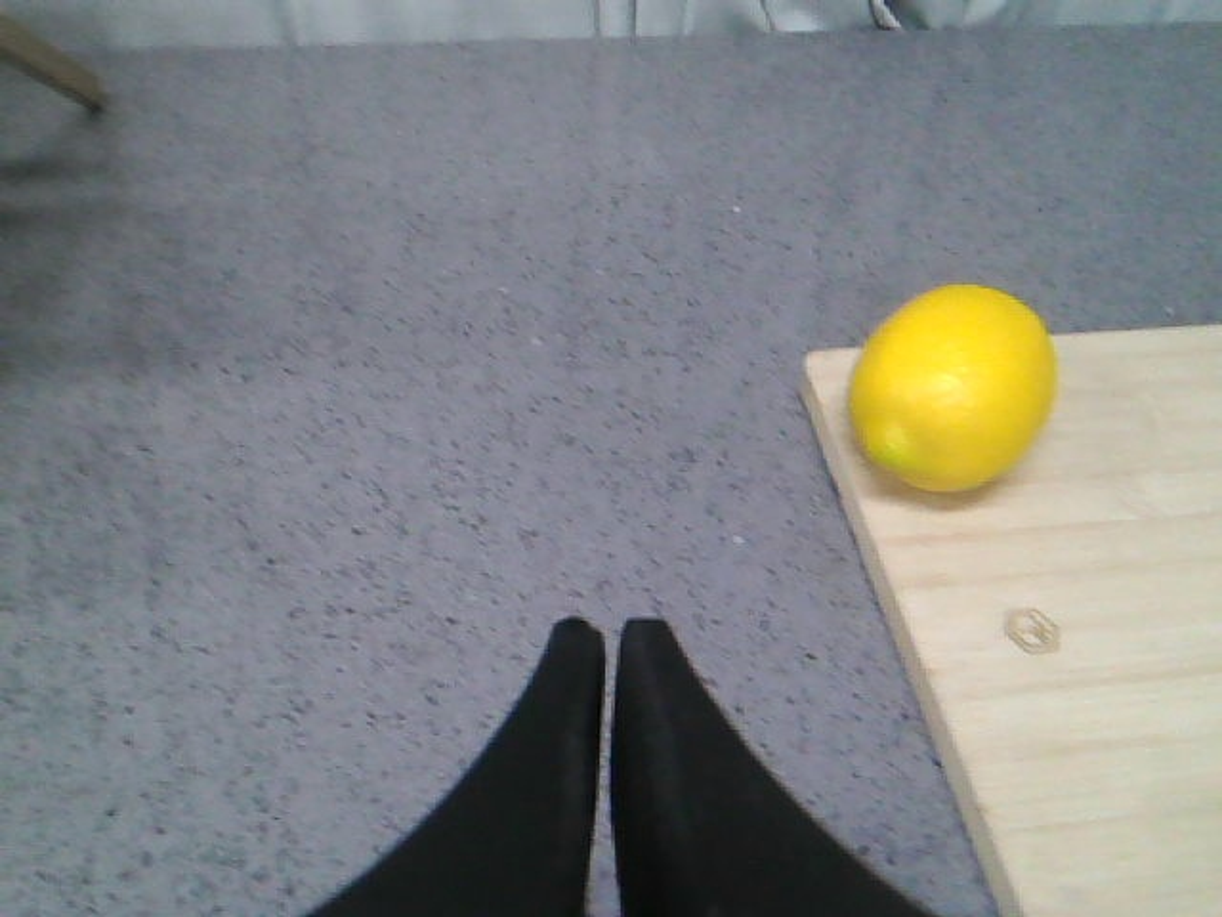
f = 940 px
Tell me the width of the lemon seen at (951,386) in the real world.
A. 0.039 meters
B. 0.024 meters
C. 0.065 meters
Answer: C
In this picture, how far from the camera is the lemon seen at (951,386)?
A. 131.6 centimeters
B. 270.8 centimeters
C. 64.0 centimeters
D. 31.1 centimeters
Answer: D
